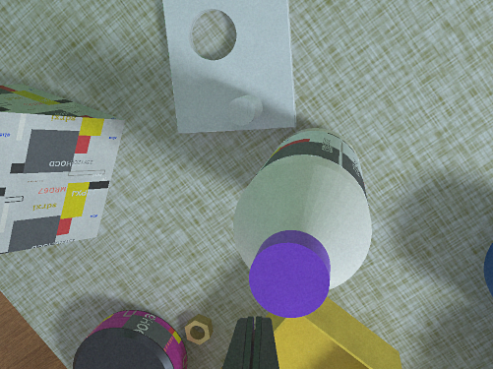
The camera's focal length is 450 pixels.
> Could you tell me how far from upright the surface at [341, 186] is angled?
31°
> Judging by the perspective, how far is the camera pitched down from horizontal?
71°
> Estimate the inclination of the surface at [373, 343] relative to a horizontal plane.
90°
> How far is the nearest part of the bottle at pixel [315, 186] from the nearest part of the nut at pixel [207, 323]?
11.8 cm
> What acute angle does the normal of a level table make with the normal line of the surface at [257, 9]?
0°
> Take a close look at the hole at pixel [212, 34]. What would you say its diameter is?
3.5 cm
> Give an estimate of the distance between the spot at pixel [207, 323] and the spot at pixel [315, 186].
21.7 cm
